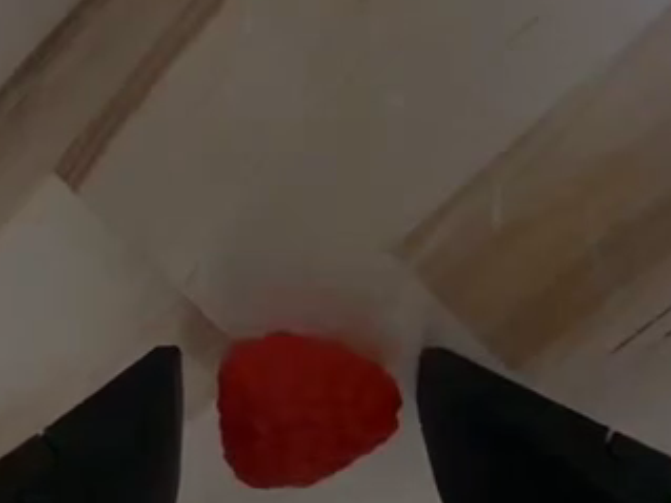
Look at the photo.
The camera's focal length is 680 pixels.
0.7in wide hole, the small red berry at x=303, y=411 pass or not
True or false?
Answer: false
